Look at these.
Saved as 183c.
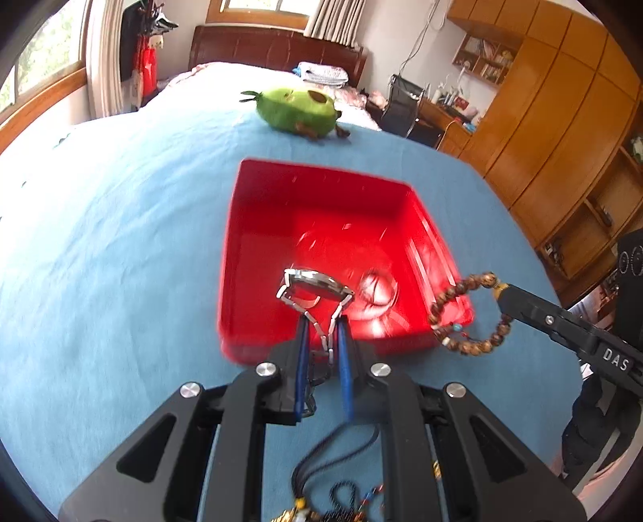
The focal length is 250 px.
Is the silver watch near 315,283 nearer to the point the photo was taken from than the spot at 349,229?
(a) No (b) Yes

b

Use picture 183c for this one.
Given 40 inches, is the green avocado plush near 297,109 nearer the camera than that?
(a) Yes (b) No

a

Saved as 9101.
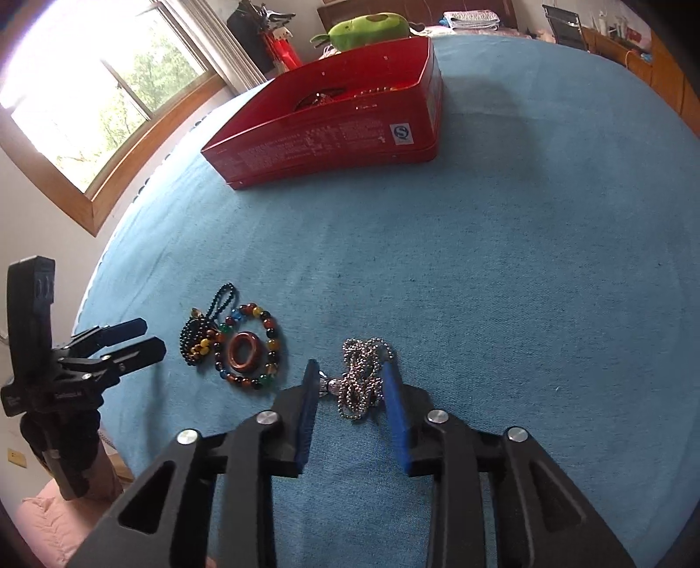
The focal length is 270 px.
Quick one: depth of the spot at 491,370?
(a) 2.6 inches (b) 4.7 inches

b

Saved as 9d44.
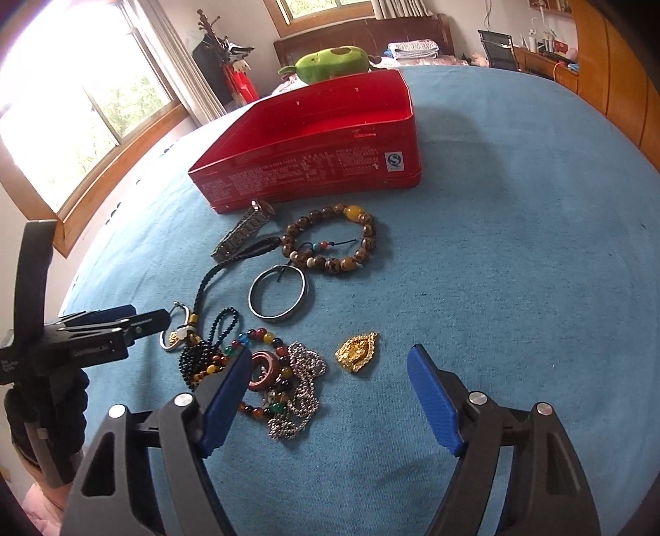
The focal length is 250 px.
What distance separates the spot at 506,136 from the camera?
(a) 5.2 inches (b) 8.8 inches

b

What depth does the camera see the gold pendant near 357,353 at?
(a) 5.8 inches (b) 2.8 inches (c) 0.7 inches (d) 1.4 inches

a

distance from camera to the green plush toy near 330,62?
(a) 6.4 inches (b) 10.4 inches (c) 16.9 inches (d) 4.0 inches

c

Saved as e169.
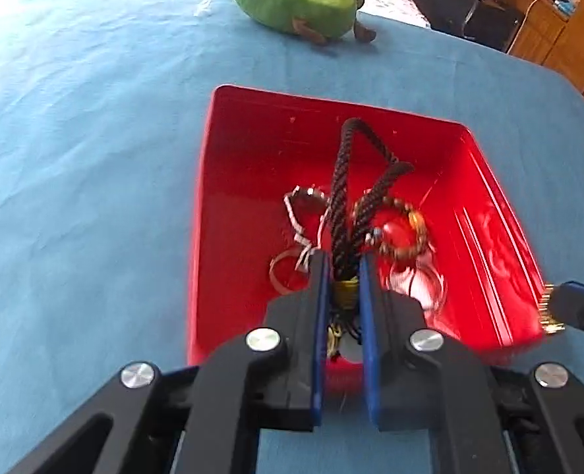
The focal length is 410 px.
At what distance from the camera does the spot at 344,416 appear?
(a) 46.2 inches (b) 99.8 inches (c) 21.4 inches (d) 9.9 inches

d

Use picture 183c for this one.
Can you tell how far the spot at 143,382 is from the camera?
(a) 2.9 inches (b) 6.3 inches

b

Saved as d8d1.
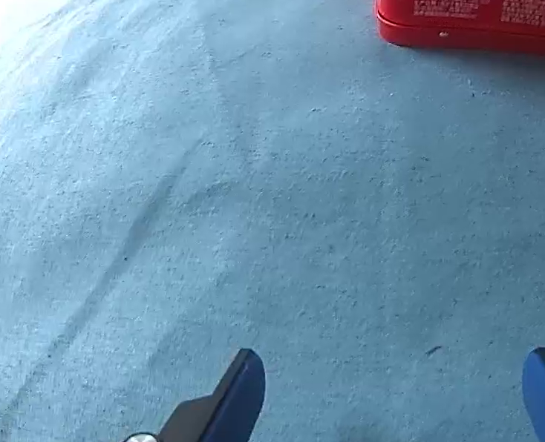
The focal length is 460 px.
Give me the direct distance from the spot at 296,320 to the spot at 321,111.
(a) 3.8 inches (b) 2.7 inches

a

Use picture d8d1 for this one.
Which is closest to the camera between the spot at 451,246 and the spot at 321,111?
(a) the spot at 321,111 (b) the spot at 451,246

b

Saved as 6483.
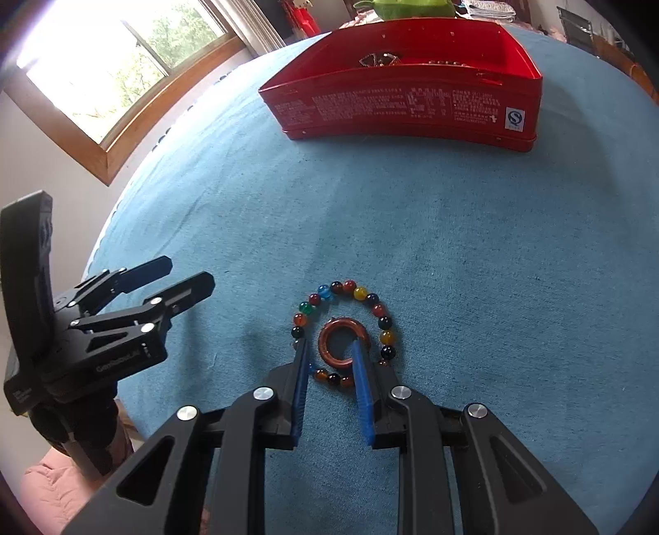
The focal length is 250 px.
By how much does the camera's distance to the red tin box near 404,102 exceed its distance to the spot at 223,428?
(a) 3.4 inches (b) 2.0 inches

a

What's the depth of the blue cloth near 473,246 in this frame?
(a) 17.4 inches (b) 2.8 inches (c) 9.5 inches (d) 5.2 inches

d

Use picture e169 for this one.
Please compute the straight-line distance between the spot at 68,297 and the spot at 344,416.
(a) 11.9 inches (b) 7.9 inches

b

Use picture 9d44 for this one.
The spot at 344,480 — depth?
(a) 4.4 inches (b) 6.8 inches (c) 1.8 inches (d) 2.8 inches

a

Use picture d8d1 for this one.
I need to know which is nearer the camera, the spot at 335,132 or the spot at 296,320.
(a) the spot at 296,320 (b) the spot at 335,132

a

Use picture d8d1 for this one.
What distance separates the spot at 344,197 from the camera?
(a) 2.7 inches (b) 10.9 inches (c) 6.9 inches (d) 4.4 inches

c

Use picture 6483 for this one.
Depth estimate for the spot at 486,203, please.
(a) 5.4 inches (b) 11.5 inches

a

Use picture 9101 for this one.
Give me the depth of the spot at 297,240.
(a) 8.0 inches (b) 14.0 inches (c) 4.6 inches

a

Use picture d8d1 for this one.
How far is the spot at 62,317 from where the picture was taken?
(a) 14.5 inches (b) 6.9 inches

b

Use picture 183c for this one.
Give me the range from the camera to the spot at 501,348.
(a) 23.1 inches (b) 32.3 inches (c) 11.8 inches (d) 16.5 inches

c

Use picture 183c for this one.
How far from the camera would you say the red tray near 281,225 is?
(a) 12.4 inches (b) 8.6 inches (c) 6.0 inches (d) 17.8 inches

a

